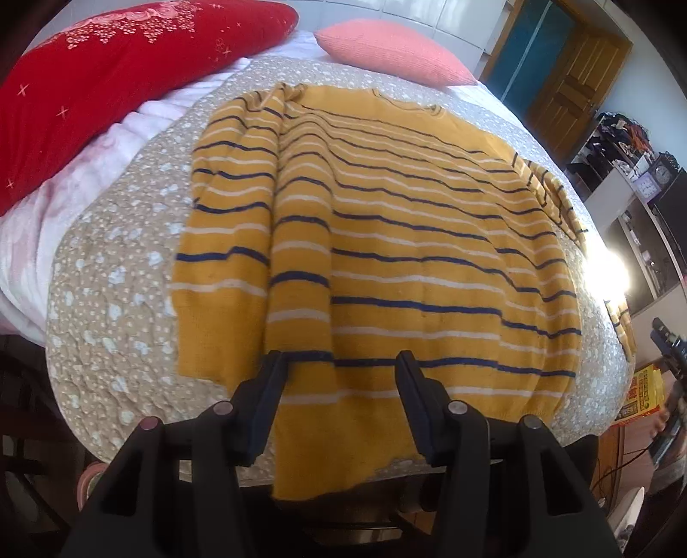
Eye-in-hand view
In this image, the depth of pixel (325, 95) is roughly 0.34 m.
Seen from the camera, of pixel (259, 328) and the yellow striped sweater at pixel (412, 241) the further one is the yellow striped sweater at pixel (412, 241).
Pixel (219, 380) sits 0.13 m from the camera.
The estimated depth of pixel (221, 304) from the camera is 0.14 m.
Measured from the camera, pixel (346, 183) is 0.23 m away.
The distance between the lens and pixel (427, 283) is 0.18 m.
The depth of pixel (407, 102) is 0.38 m.
